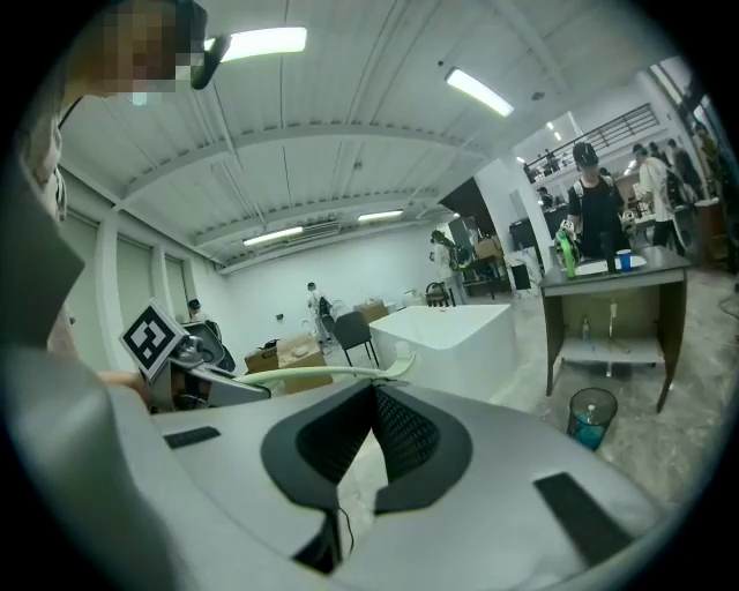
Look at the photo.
Give the depth of pixel [434, 163] relative to the camera. A rough figure will do.
2.8 m.
what depth is pixel [226, 254] at
A rough figure will do.
3.5 m.
Tell me the distance between pixel [434, 163] and pixel [215, 313]. A rough figure will do.
5.2 m.
